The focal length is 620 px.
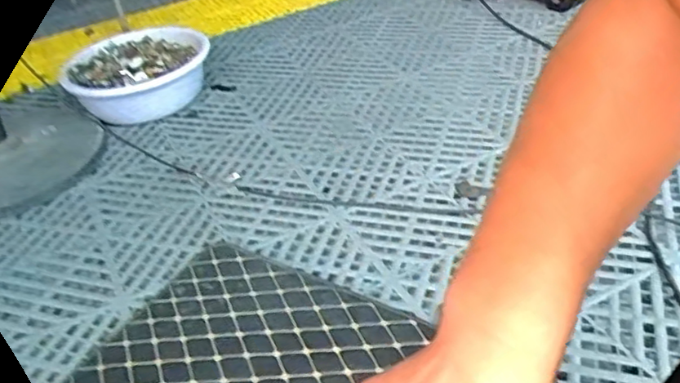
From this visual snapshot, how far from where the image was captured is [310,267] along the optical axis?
1.062 m

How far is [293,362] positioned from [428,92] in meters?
0.855

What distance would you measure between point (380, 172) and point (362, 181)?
47 millimetres

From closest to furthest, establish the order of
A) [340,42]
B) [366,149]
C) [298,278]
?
[298,278] < [366,149] < [340,42]

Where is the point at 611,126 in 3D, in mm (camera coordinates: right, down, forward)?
(140, -34, 320)

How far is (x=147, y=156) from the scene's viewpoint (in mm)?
1415

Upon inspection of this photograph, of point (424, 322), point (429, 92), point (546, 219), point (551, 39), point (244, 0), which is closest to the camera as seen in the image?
point (546, 219)

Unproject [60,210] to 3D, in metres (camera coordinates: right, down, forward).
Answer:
(-0.583, 0.039, 1.298)

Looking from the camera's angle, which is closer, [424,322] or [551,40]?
[424,322]

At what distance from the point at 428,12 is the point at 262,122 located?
0.719 metres

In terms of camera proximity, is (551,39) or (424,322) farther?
(551,39)

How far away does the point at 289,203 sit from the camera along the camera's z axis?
1.215 meters

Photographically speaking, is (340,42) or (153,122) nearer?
(153,122)

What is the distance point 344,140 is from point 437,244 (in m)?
0.408

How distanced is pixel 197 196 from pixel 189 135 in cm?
28.5

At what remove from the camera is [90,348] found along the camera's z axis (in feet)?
3.179

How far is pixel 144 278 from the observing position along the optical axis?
1095 millimetres

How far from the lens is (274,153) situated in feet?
4.495

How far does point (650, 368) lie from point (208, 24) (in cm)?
188.3

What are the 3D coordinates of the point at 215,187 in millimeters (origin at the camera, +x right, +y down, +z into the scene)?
(-257, -8, 1288)

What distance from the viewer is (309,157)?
4.390 feet

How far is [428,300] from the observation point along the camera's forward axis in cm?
97.1

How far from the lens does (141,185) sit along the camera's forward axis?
1337 millimetres
